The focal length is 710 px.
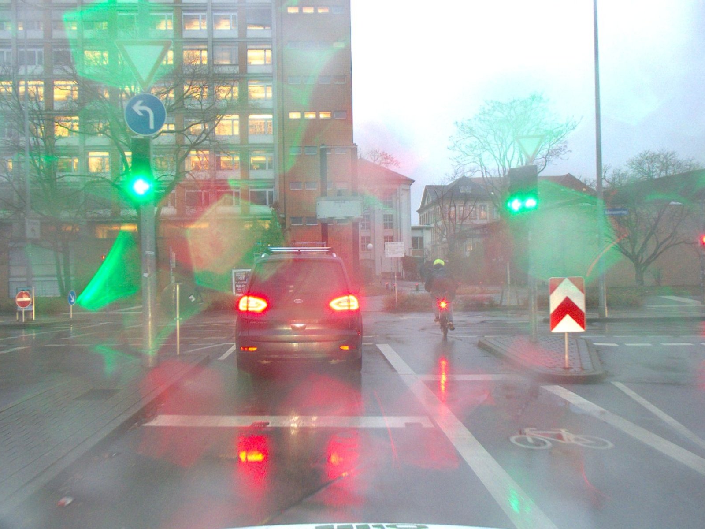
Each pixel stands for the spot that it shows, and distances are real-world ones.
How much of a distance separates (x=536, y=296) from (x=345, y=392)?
124 inches

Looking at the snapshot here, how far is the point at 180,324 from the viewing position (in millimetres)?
11106

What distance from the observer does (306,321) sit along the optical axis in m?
9.51

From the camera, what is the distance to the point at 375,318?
960cm

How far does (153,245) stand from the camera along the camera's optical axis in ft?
176

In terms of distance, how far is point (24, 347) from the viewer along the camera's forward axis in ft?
84.3

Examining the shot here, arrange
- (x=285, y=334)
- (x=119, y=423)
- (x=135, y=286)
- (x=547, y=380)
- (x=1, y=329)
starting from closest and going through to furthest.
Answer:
(x=119, y=423) < (x=285, y=334) < (x=547, y=380) < (x=1, y=329) < (x=135, y=286)

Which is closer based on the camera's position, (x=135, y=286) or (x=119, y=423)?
(x=119, y=423)

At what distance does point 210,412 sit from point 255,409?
59 centimetres

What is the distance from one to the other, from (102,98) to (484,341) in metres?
6.48

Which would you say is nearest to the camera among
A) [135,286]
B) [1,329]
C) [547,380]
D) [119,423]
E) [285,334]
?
[119,423]

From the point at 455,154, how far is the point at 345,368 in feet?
18.7

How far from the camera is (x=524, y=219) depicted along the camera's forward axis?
1045cm

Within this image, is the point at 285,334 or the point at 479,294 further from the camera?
the point at 479,294

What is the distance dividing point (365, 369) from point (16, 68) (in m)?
6.12

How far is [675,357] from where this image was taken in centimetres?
990

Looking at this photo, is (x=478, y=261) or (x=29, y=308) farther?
(x=29, y=308)

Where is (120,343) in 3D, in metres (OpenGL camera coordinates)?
(-3.38, -1.10, -10.33)

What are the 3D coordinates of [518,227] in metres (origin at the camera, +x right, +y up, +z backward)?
(2.43, 0.51, -10.45)

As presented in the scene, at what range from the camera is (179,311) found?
11.2m

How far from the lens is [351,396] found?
30.8 feet

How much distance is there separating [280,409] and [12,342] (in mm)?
19855

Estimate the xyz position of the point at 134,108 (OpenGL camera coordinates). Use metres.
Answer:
(-3.15, 2.14, -10.18)
